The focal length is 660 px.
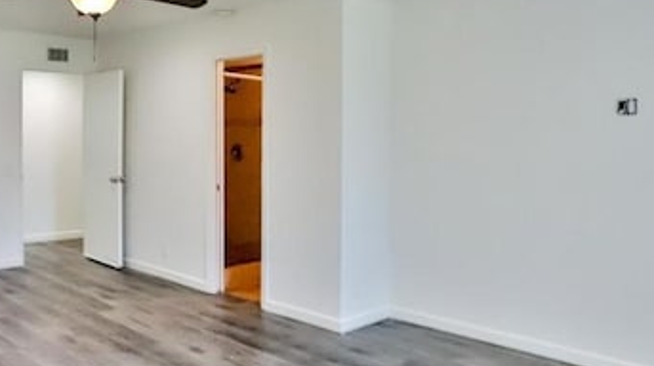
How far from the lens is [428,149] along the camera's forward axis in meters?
5.03

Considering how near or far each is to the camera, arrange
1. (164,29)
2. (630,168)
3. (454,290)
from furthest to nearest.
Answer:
1. (164,29)
2. (454,290)
3. (630,168)

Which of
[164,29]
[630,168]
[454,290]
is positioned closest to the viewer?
[630,168]

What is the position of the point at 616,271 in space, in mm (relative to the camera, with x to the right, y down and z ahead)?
(1677, 510, 4321)

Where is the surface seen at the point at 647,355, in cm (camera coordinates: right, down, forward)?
(180, 98, 426)

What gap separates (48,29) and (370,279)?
3.99 metres

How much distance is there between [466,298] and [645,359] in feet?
3.64

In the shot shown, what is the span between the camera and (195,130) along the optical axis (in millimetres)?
5854

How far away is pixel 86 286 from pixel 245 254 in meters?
1.63

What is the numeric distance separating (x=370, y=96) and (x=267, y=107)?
0.80 metres

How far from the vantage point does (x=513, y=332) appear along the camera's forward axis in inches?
187

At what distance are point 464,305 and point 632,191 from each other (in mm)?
1363

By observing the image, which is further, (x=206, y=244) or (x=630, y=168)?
(x=206, y=244)

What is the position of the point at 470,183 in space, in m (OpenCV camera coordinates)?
(0.97, 0.00, 4.86)

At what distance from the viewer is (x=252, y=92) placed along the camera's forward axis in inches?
287

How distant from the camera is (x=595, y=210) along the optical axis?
4.37 metres

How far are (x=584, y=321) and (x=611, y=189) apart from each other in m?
0.83

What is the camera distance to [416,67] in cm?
502

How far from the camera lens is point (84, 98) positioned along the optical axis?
6.86 metres

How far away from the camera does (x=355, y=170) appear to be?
4.90 metres

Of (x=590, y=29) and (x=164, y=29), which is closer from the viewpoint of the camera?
(x=590, y=29)

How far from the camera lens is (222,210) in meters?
5.81

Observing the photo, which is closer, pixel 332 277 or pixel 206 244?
pixel 332 277
